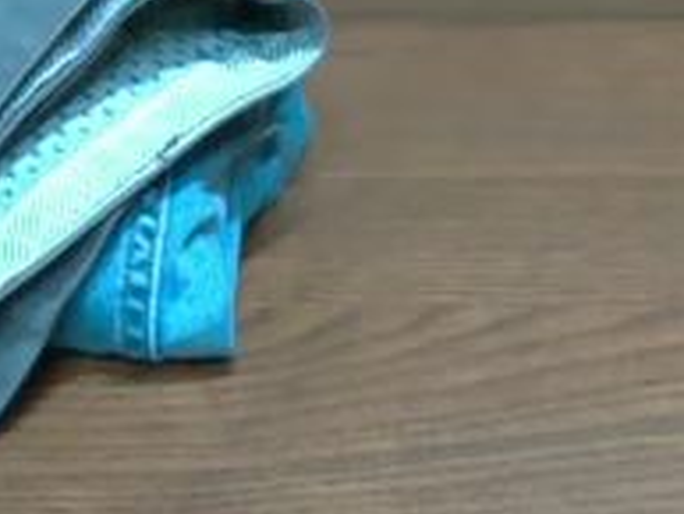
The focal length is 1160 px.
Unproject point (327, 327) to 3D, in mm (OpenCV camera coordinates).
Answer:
(-4, 25, 402)

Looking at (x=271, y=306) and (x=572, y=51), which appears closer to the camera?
(x=271, y=306)

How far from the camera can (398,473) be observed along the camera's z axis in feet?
1.115

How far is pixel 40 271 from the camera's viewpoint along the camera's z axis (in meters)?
0.357

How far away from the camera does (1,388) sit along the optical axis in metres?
0.354

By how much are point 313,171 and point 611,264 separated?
13.5 cm

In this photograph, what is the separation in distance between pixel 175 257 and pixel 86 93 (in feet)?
0.190

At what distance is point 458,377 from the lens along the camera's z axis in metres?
0.377

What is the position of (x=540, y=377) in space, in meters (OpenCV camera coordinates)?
(0.066, 0.040, 0.376)

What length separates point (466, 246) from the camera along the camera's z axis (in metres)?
0.440

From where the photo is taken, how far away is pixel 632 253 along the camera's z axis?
1.426 ft

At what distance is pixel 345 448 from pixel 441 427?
0.103 feet

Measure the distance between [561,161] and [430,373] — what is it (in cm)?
15.5

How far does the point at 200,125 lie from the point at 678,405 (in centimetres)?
17.7

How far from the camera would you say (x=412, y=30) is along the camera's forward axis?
0.611 meters

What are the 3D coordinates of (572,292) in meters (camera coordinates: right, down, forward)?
(0.084, 0.013, 0.414)

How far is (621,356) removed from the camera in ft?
1.258

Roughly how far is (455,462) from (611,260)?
0.413ft

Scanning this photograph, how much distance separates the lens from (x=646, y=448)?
13.58 inches
